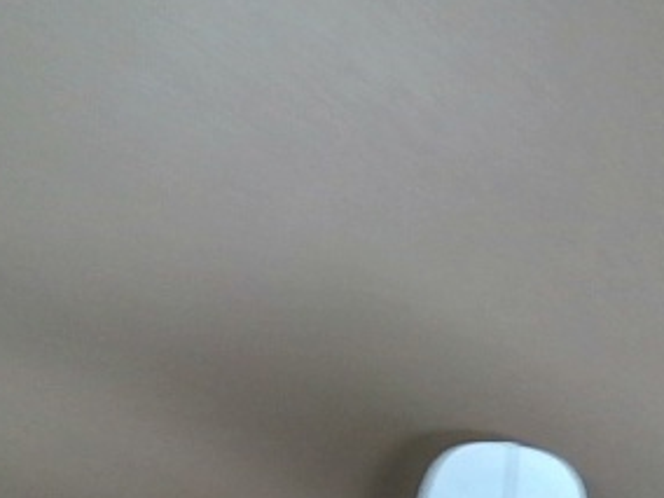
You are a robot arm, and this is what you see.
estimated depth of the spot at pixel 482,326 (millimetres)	301
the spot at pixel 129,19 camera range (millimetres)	294
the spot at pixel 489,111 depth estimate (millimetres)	295
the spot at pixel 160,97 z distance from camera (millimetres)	296
